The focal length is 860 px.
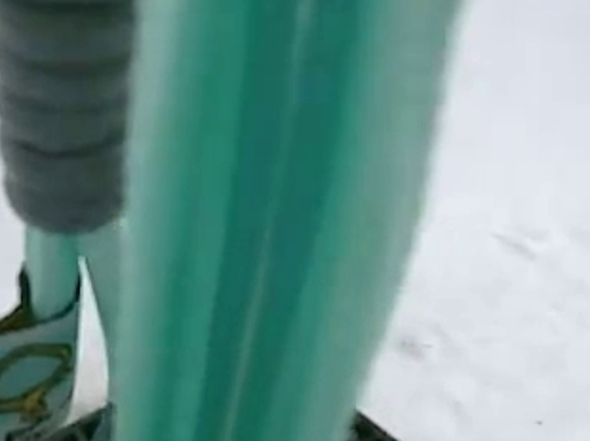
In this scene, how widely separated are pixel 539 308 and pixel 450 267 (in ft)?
0.10

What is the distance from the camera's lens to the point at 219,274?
0.307ft

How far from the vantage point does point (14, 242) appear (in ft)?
1.00

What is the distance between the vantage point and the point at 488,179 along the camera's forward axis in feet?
1.14

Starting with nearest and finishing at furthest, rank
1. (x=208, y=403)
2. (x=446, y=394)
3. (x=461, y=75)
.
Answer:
1. (x=208, y=403)
2. (x=446, y=394)
3. (x=461, y=75)

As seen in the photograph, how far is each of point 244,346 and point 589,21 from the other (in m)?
0.39

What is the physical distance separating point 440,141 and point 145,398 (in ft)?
0.91

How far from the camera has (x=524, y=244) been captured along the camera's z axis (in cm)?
32.1

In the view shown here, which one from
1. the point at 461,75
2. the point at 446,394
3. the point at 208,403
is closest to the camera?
the point at 208,403

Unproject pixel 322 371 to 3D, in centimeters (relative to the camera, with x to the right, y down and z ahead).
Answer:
(0.3, 1.8, 10.1)

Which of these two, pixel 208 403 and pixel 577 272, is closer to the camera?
pixel 208 403

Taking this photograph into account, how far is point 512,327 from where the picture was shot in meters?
0.29

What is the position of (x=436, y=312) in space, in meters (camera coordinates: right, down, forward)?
(0.046, 0.031, 0.293)

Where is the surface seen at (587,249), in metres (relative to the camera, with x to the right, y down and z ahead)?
(0.101, 0.011, 0.320)

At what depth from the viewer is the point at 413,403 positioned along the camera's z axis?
0.27 m

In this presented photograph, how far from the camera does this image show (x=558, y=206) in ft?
1.11

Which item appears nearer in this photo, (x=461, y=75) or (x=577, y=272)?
(x=577, y=272)

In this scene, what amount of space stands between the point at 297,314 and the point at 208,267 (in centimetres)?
1.2

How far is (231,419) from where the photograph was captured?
0.10m

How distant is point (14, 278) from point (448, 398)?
14.9 cm

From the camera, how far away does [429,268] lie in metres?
0.31

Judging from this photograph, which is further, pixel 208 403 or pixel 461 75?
pixel 461 75

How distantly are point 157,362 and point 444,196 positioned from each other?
0.829 ft
